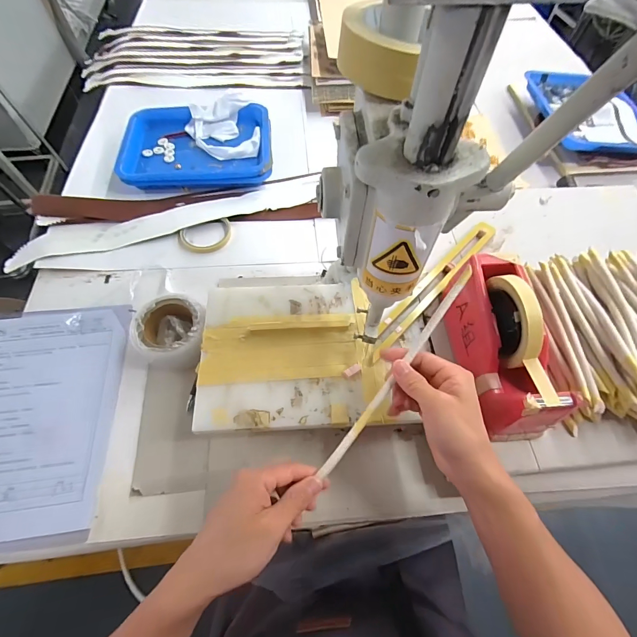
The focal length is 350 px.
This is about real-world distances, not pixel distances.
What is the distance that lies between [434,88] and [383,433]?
393 mm

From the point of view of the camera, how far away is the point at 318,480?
0.329 meters

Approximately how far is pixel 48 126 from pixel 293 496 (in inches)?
76.51

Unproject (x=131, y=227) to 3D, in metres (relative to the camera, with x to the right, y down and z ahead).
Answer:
(-0.327, -0.159, 0.609)

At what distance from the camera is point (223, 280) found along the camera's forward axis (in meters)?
0.570

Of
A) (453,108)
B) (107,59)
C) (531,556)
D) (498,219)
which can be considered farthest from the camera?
(107,59)

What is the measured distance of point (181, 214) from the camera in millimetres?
622

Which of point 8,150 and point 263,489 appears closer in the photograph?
point 263,489

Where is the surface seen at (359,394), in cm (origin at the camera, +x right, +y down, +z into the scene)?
(5.0, 9.2, 42.4)

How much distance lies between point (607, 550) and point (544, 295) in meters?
1.661

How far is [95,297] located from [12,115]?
1.406 m

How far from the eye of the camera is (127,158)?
0.655m

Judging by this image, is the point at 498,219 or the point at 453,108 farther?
the point at 498,219

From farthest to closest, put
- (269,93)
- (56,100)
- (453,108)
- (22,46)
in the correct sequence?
1. (56,100)
2. (22,46)
3. (269,93)
4. (453,108)

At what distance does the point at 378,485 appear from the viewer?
1.419 ft

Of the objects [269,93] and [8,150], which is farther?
[8,150]

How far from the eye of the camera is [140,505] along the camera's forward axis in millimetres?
407

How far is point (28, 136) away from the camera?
1434mm

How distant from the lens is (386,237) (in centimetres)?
26.3

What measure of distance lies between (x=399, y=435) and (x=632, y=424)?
0.884 feet

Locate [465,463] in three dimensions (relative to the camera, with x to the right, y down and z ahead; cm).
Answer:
(13.2, 13.0, 31.4)

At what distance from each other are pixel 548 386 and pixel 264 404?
300 mm

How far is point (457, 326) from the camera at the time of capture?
43.6 cm
